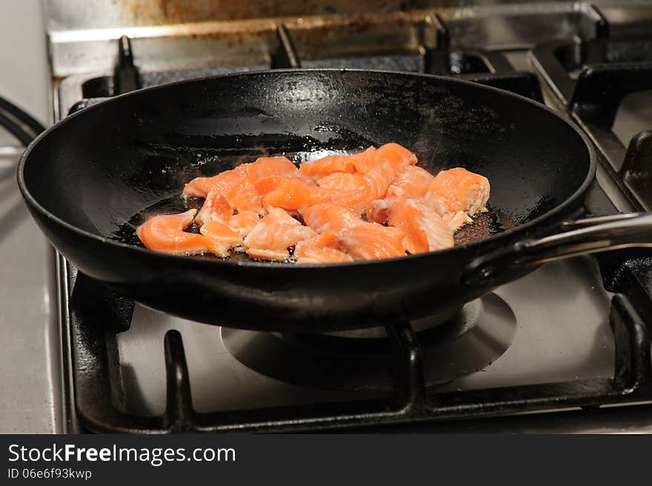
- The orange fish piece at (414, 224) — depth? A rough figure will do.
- about 0.72 m
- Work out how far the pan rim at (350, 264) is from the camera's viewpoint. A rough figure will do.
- about 0.58 m
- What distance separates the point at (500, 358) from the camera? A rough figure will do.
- about 0.68 m
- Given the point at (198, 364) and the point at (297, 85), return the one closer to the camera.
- the point at (198, 364)
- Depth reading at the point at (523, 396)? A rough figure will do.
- about 0.63 m
